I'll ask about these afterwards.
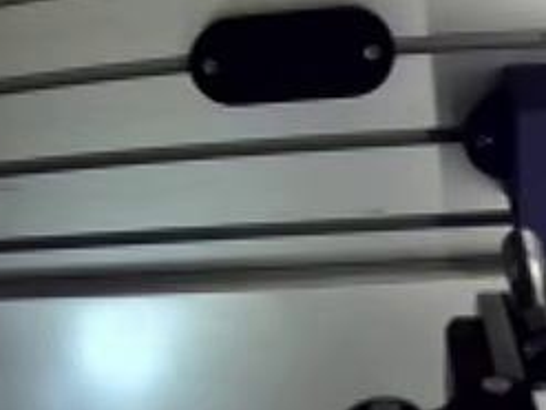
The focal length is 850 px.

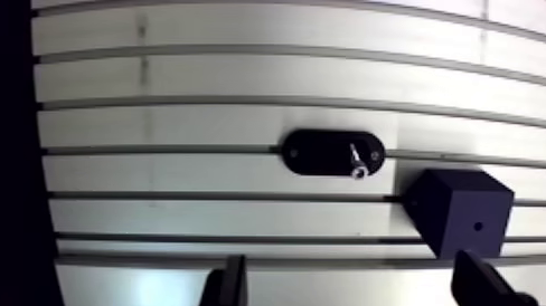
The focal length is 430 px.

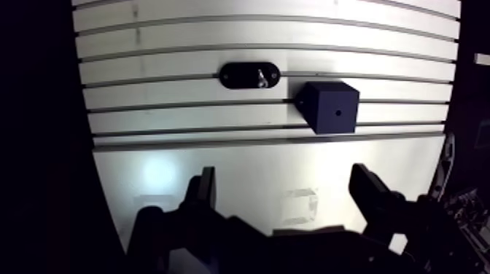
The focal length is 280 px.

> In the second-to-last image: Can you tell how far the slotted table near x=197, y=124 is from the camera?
41.1 centimetres.
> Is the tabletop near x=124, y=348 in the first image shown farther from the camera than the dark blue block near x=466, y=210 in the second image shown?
Yes.
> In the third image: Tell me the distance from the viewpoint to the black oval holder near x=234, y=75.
45.6 centimetres.
